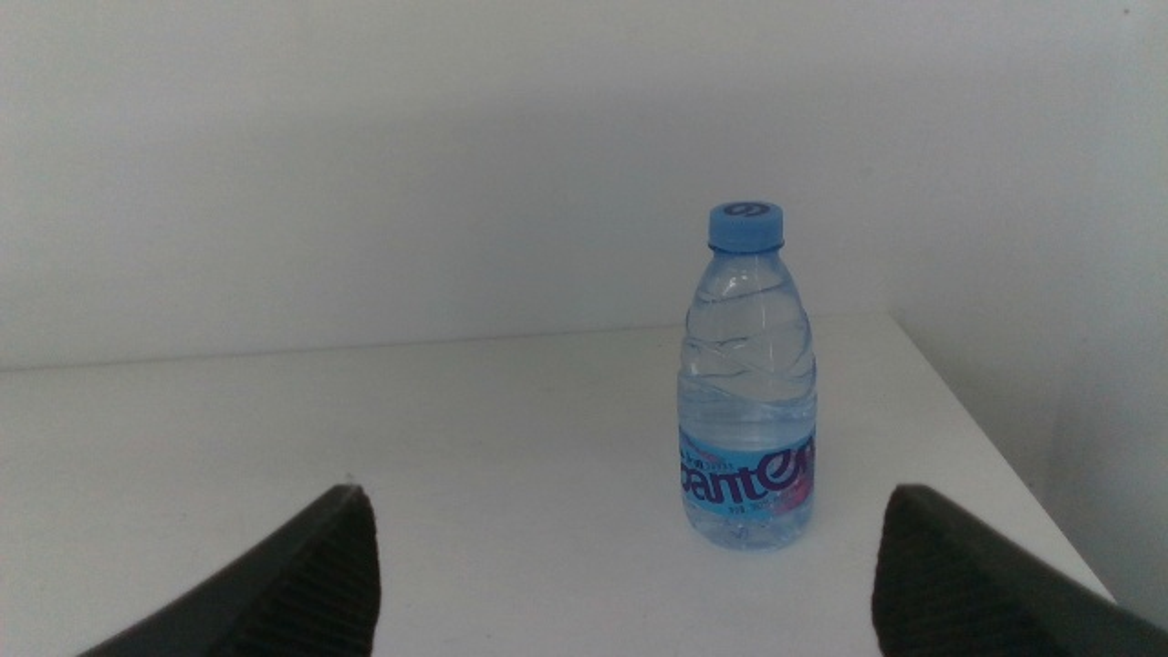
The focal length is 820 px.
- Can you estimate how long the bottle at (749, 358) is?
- 16.7 cm.
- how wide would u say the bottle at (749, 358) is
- 6.3 cm.
